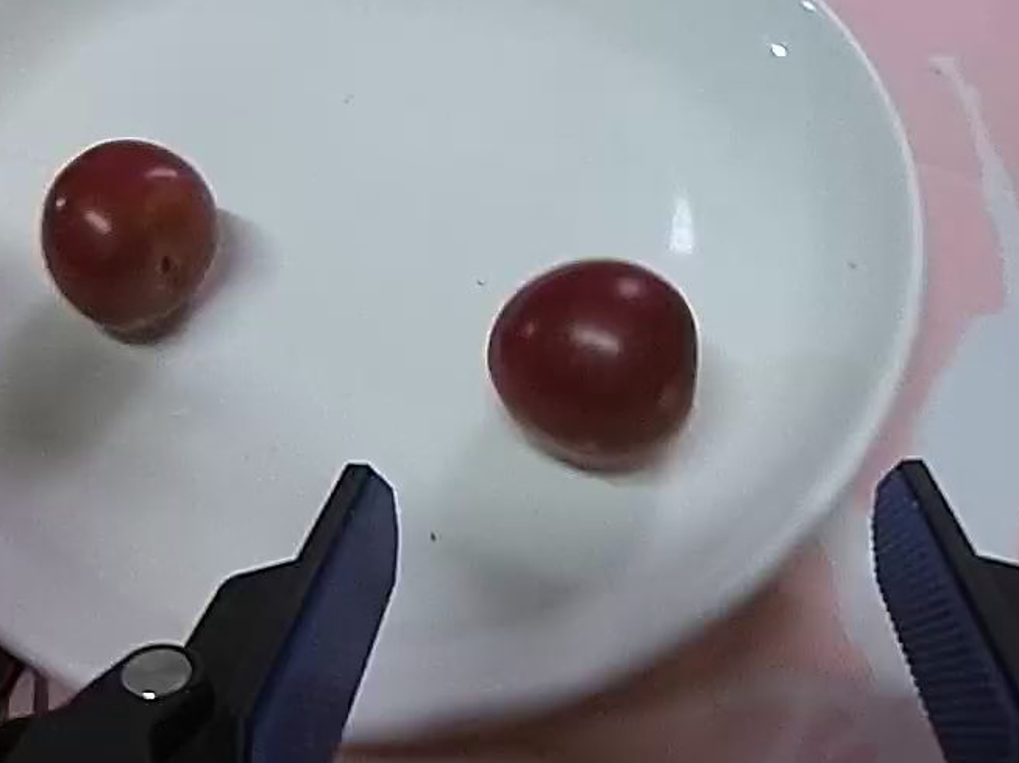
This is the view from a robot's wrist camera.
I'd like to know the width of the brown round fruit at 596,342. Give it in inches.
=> About 1.5 inches across.
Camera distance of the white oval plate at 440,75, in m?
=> Somewhere near 0.256 meters.
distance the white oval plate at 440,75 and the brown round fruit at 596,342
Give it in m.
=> About 0.119 meters.
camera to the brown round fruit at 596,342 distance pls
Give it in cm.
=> Roughly 16.7 centimeters.
